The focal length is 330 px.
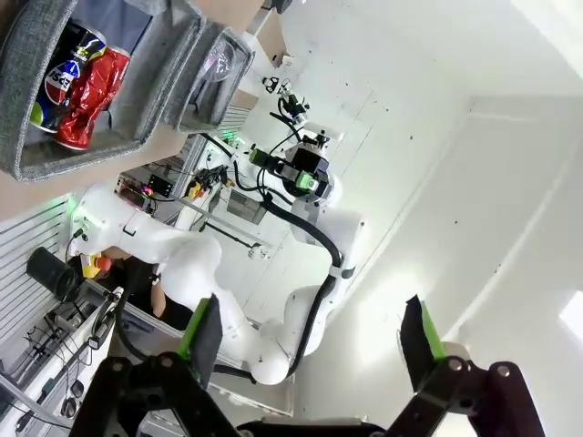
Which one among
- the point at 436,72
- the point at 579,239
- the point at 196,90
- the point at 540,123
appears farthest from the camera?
the point at 436,72

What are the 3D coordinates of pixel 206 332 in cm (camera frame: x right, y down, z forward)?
(-3.5, 4.3, 12.2)

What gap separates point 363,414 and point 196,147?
2312 millimetres

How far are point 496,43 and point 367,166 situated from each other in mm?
1824

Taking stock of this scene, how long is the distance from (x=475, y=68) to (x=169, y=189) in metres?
2.839

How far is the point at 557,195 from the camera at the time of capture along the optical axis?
159.8 cm

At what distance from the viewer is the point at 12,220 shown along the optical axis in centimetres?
46.7

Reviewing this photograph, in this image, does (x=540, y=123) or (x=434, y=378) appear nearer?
(x=434, y=378)

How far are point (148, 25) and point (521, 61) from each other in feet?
8.271

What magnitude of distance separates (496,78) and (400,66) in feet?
3.270

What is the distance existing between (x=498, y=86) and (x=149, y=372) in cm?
341.2

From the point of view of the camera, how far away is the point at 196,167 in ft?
5.885

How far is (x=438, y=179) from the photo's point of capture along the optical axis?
319.3cm

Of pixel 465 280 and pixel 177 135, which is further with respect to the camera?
pixel 465 280

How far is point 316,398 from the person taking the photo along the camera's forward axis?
3.184 metres

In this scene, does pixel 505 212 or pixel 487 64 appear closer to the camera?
pixel 505 212

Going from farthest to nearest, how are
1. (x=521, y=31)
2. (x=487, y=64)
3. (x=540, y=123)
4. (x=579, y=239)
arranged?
(x=487, y=64) → (x=540, y=123) → (x=521, y=31) → (x=579, y=239)

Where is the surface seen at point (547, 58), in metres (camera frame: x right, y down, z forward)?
(1.676, -1.088, 1.523)

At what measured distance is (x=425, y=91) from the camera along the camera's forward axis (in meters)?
3.055

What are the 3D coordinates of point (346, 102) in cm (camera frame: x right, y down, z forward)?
(51.9, -121.8, 317.3)

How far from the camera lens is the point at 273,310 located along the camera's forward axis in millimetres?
3881

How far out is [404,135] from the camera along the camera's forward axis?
3.232 metres

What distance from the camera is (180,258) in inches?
29.90
